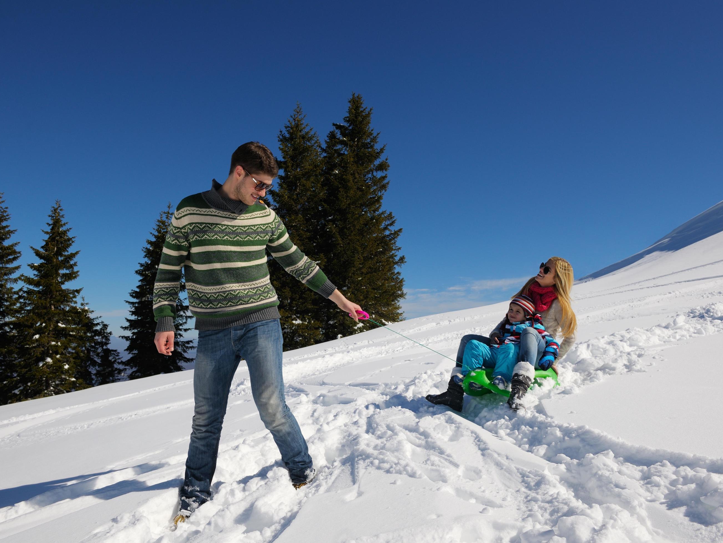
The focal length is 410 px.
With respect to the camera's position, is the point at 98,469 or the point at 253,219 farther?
the point at 98,469

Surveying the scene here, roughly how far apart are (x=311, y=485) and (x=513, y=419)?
156cm

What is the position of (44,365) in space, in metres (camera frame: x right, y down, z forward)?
(-11.83, 3.49, 15.70)

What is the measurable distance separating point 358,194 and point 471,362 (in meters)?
14.4

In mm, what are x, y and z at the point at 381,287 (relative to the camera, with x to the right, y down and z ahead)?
(933, 707, 18572)

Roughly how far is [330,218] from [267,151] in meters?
15.3

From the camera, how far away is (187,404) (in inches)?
217

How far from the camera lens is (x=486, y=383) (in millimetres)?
3370

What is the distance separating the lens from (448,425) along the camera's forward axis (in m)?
2.96

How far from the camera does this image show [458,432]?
2.83 metres

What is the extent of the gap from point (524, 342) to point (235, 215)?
2.57 metres

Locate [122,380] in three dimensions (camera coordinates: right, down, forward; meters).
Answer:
(-10.62, 4.83, 18.59)

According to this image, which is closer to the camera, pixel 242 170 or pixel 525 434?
pixel 242 170

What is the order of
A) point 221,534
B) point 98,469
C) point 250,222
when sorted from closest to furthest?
point 221,534 < point 250,222 < point 98,469

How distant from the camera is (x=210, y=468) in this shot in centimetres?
233

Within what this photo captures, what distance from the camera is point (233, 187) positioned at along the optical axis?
222 centimetres

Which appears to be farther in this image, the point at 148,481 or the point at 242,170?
the point at 148,481

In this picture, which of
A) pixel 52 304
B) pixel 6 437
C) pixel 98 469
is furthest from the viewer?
pixel 52 304

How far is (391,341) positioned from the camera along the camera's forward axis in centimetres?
876

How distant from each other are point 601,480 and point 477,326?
24.7 ft

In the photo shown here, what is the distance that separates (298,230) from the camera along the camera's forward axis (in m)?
15.9

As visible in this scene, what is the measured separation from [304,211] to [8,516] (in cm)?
1476

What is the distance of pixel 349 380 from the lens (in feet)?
17.5
